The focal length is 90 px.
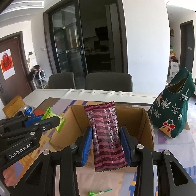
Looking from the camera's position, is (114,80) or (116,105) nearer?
(116,105)

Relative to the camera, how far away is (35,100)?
744mm

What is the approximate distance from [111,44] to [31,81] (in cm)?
197.1

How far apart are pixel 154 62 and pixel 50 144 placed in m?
1.348

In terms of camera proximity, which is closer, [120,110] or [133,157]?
[133,157]

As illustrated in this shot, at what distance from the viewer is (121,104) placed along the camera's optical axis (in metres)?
0.508

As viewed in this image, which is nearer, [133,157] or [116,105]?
[133,157]

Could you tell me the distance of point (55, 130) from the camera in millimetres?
211

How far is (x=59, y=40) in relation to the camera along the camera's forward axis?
4.857 feet

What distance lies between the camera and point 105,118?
0.389 feet

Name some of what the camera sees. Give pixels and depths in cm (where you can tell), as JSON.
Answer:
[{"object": "green knitted stocking", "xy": [174, 111], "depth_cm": 22.9}, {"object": "purple striped pack", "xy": [105, 133], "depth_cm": 10.7}, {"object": "green lollipop", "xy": [99, 192]}]

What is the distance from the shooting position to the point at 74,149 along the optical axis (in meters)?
0.070

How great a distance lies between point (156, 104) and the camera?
0.295 meters

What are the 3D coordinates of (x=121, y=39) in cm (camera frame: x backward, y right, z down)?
(-107.2, 30.1, -81.7)

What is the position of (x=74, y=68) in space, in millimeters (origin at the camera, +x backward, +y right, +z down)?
(-1724, -458, -575)

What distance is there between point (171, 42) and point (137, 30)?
3.116m

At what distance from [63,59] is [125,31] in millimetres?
1305

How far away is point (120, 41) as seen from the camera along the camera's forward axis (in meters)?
1.182
